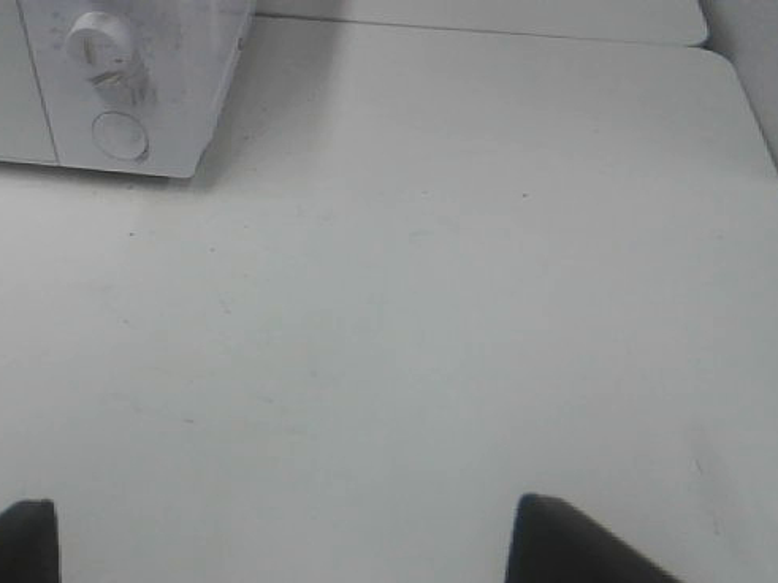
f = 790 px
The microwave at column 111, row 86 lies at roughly 0.477 meters from the camera.
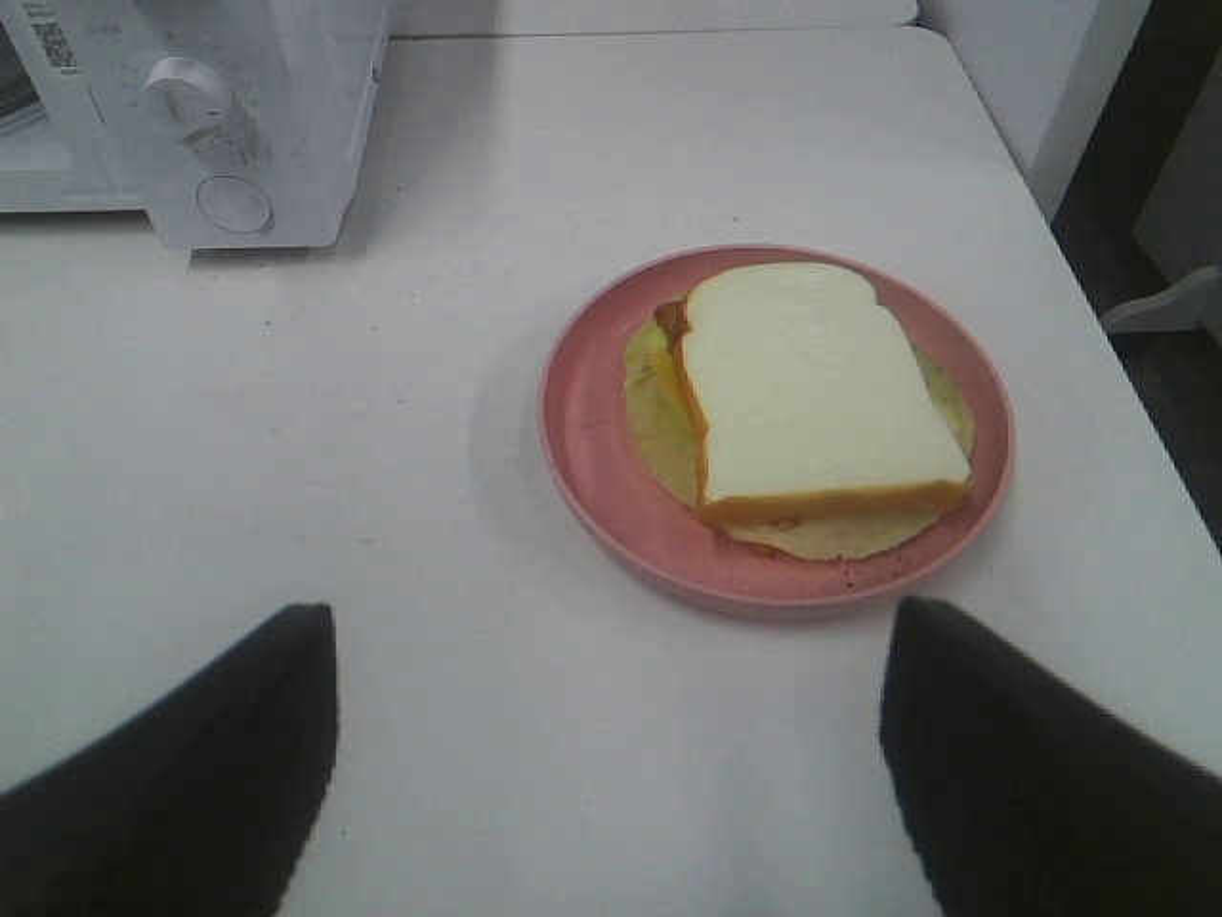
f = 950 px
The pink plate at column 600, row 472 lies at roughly 0.432 meters from the camera.
